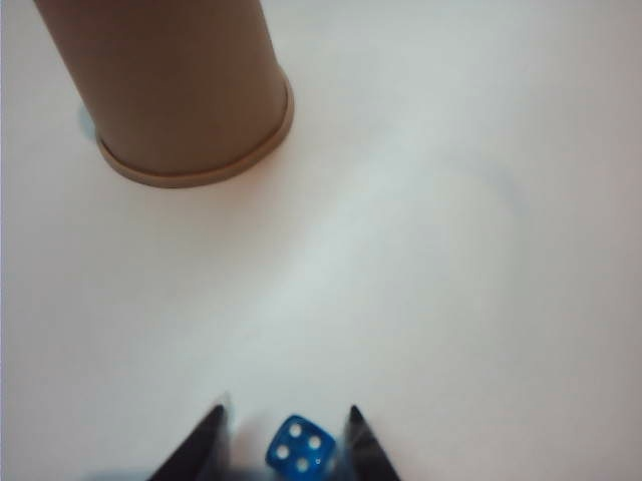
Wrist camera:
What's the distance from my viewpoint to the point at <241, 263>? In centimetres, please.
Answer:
13.6 cm
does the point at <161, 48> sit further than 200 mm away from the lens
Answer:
no
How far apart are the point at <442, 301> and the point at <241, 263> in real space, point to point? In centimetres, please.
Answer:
5.9 cm
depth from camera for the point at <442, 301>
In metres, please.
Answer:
0.125 m
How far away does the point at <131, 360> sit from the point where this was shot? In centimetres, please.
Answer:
12.1 cm
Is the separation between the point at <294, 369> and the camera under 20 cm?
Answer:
yes
